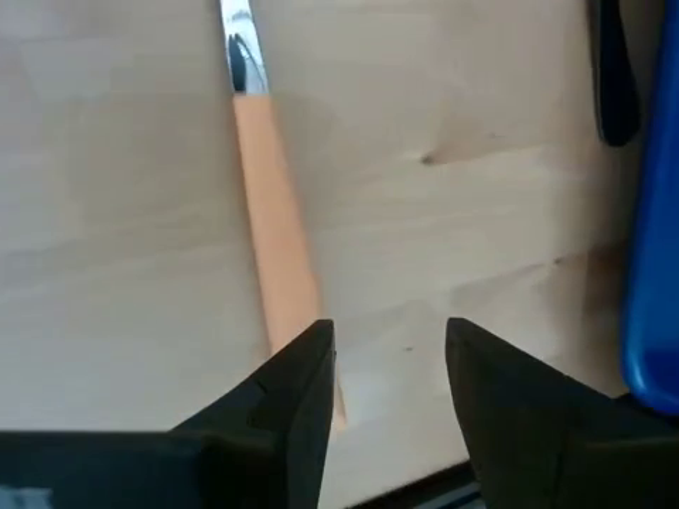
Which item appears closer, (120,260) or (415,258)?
(120,260)

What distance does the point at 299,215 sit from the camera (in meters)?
0.145

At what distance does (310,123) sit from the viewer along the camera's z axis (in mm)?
138

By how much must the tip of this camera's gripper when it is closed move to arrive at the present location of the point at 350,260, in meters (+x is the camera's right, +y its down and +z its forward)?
(-0.007, -0.018, 0.053)

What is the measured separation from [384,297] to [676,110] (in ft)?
0.387

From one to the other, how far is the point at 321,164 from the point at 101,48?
66mm

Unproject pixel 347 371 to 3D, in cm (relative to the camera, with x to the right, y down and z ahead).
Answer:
(0.3, 4.6, 17.9)

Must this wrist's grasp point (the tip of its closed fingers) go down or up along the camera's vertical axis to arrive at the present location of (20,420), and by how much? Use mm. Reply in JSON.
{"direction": "down", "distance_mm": 32}

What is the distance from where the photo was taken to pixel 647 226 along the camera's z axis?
6.63 inches

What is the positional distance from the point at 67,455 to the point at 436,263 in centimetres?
15.3

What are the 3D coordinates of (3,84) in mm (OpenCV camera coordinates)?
(-79, -40, 107)

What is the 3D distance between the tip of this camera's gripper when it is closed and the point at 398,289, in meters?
0.067

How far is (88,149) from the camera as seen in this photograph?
4.69 inches

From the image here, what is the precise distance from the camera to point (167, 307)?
0.480 ft

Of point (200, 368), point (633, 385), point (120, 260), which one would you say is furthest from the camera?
point (633, 385)

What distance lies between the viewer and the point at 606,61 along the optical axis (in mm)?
156

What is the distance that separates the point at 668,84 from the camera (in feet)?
0.493

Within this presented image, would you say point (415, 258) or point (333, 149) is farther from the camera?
point (415, 258)

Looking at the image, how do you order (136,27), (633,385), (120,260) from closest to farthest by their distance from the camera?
(136,27)
(120,260)
(633,385)

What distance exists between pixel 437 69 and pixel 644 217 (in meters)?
0.096

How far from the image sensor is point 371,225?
0.525ft

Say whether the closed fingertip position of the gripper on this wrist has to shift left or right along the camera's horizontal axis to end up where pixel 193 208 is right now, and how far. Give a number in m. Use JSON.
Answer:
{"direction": "left", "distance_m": 0.054}

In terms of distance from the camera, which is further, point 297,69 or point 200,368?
point 200,368

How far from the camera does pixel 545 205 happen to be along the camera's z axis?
177 millimetres

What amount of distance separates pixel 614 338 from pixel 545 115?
127 millimetres

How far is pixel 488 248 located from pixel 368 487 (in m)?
0.124

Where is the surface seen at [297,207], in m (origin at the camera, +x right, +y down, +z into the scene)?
(-0.013, -0.015, 0.144)
